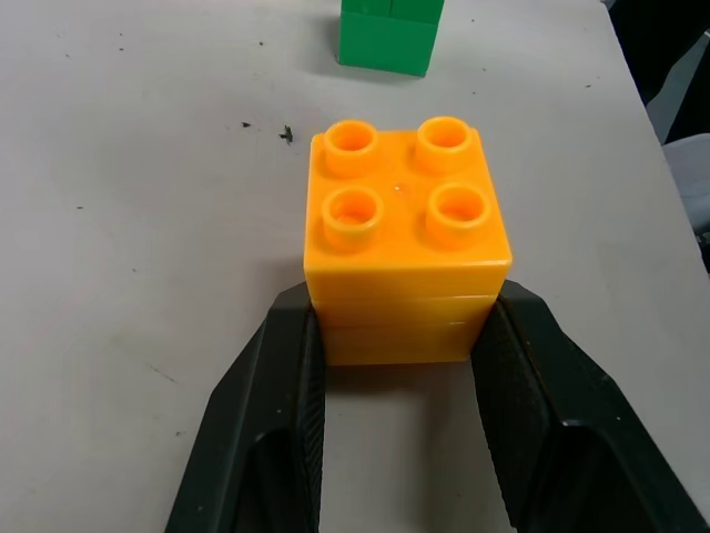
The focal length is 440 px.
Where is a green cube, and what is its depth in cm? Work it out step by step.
Pixel: (395, 44)
Endpoints: (340, 37), (432, 50)
Span in the image = √((432 − 340)² + (50 − 37)²) = 93 px
True span ≈ 3.2 cm
Distance = focal length × true span ÷ span in the image = 440 × 3.2 ÷ 93 = 15.1 cm
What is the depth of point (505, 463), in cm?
7.7
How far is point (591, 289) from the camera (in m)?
0.115
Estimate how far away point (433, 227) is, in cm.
7.2
